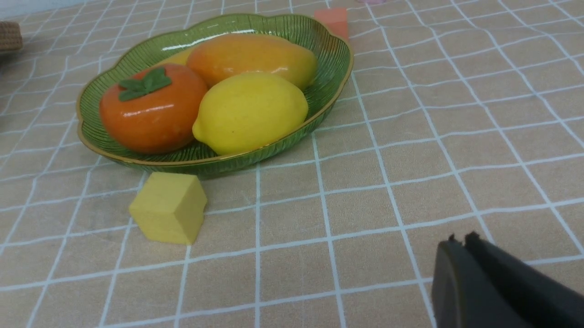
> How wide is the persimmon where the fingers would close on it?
3.3 in
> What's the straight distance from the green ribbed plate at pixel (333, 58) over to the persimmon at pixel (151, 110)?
6.6 in
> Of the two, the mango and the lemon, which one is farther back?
the mango
